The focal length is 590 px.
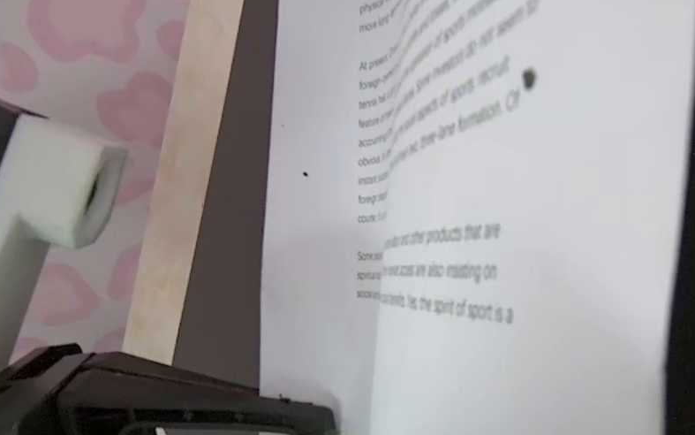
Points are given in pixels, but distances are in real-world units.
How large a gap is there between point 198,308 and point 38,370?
0.16 metres

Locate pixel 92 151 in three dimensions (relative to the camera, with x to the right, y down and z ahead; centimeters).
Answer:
(-6.6, -1.5, 20.1)

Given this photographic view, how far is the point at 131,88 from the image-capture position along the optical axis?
622 millimetres

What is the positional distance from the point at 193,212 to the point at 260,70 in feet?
0.40

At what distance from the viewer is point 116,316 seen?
0.66 m

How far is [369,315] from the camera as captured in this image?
0.682 feet

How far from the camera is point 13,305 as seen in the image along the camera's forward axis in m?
0.21

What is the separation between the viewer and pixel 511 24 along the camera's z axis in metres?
0.10

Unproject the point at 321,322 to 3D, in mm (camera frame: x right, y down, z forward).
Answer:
(-8, 38, 240)

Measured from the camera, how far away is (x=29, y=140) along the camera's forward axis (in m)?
0.20

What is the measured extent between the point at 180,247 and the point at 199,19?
0.16 metres

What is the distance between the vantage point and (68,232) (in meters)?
0.20

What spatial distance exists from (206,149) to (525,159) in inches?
14.37

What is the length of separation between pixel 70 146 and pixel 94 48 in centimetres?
44.0

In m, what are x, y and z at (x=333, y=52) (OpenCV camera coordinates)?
(-0.002, -0.058, 0.250)

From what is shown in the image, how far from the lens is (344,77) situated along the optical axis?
0.24 metres

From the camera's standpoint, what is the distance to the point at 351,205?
8.88 inches
